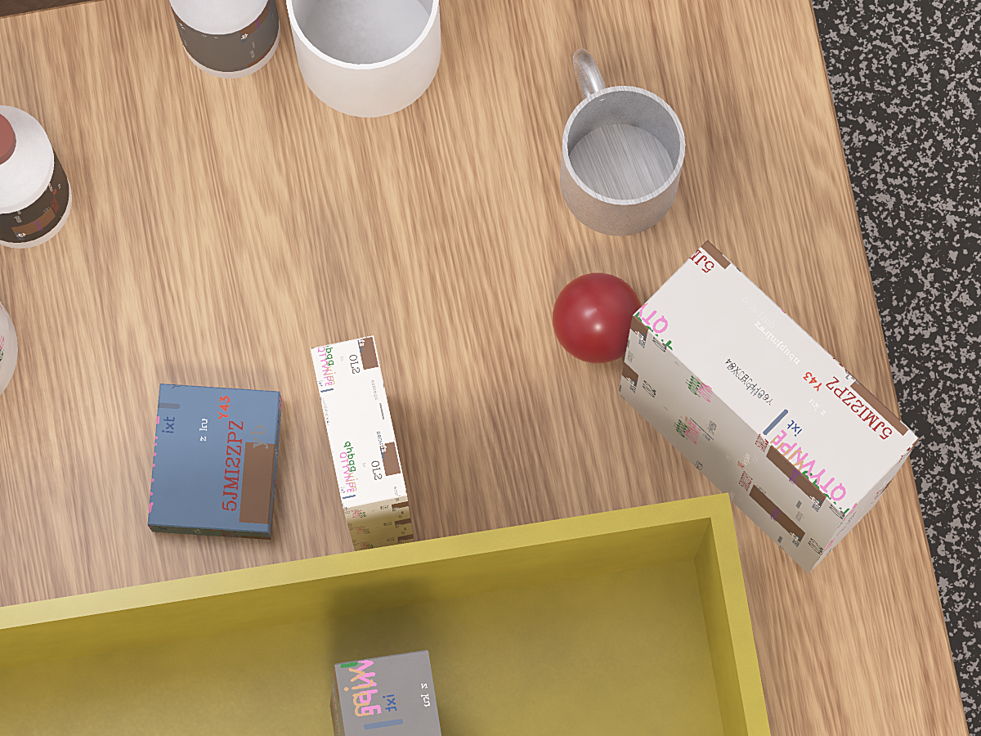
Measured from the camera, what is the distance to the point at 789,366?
1.92m

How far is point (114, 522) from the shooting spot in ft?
6.98

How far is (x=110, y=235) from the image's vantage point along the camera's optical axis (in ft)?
7.10

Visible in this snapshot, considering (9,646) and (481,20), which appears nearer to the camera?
(9,646)

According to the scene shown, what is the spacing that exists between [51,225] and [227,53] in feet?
0.49

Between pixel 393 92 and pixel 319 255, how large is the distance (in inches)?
4.38

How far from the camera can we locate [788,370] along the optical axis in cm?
191.4

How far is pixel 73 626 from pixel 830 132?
22.29 inches

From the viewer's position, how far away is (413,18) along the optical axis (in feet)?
7.17

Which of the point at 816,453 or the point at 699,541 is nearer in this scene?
the point at 816,453

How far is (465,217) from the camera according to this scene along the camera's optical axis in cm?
216.5

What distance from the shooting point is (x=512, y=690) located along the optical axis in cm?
210.5

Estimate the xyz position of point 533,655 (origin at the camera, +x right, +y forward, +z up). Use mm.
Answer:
(26, 2110, -172)

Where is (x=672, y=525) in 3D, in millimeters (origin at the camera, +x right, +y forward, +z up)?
(102, 1965, -88)

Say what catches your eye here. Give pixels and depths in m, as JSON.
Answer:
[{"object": "mug", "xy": [619, 154], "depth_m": 2.169}]

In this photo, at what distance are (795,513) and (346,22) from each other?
438 millimetres

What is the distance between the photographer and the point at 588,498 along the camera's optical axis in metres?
2.13

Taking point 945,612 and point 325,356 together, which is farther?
point 945,612
